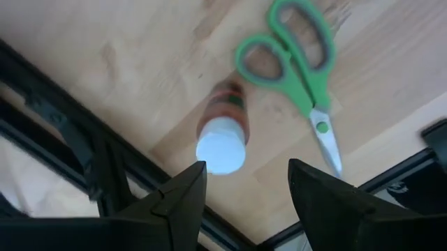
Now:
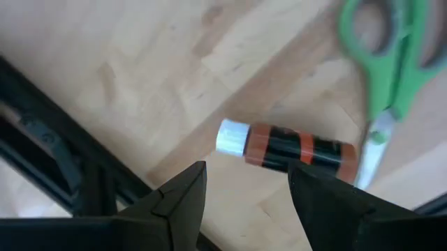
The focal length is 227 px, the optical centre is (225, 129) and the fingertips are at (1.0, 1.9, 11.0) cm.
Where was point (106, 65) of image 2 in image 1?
[108, 46]
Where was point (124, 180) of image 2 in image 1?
[129, 156]
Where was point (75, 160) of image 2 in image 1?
[83, 137]
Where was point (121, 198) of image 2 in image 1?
[128, 172]
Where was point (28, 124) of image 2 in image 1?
[34, 104]
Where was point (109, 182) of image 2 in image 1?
[117, 157]
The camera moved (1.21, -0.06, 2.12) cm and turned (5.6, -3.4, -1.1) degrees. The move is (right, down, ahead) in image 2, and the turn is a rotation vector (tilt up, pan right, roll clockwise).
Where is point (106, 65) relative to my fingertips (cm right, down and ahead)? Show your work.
Same point in image 1: (108, 46)
Lens distortion: small
With the camera's turn undone = (108, 46) rotated by (-5.6, 3.4, 1.1) degrees = (129, 70)
Parallax in x = 129 − 106 = 23 px
Pixels from centre = 129 − 225 = -96 px
Depth = (focal length × move right − pixels from centre × move ahead) / parallax = (227 × 1.21 − (-96) × 2.12) / 23 = (274.67 − (-203.52)) / 23 = 478.19 / 23 = 20.8 cm
Right of the camera ≈ -11.0 cm
Down from the camera ≈ -6.0 cm
From the fingertips = (right, down, depth) − fingertips = (-11.0, -6.0, 20.8) − (1.0, 1.9, 11.0) = (-12.0, -7.9, 9.8) cm
Between the fingers? no
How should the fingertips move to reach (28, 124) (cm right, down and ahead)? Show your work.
Same point in image 1: (34, 104)
Lens distortion: small
With the camera's turn undone = (34, 104) rotated by (-5.6, 3.4, 1.1) degrees = (57, 124)
Parallax in x = 57 − 28 = 29 px
Pixels from centre = 57 − 225 = -168 px
Depth = (focal length × move right − pixels from centre × move ahead) / parallax = (227 × 1.21 − (-168) × 2.12) / 29 = (274.67 − (-356.16)) / 29 = 630.83 / 29 = 21.8 cm
Right of the camera ≈ -19.2 cm
Down from the camera ≈ -0.5 cm
From the fingertips = (right, down, depth) − fingertips = (-19.2, -0.5, 21.8) − (1.0, 1.9, 11.0) = (-20.2, -2.4, 10.8) cm
Between the fingers? no
